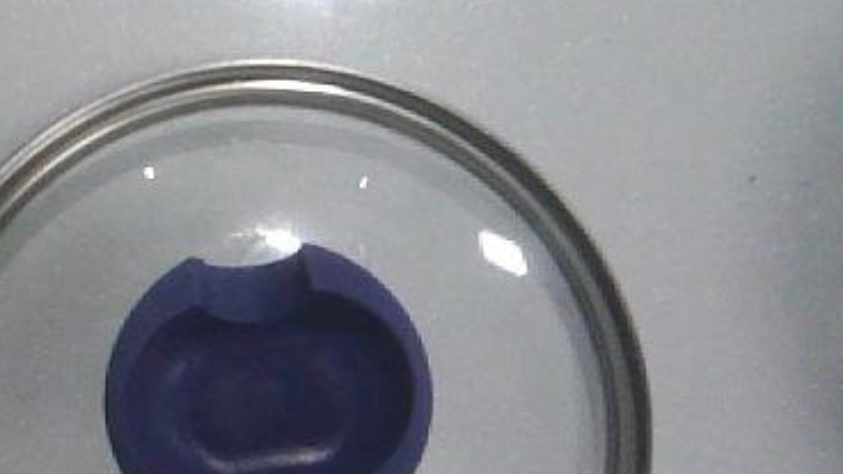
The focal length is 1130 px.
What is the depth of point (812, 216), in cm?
27.1
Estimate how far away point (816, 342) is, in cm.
26.7
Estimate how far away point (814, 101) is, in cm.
27.5
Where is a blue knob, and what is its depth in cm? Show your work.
Location: (266, 397)
Endpoints: (105, 418), (431, 385)
Span in the image = sqrt((431 - 105)**2 + (418 - 385)**2) = 328 px
True span ~ 6.1 cm
Distance from the camera = focal length * true span / span in the image = 1130 * 6.1 / 328 = 21.0 cm
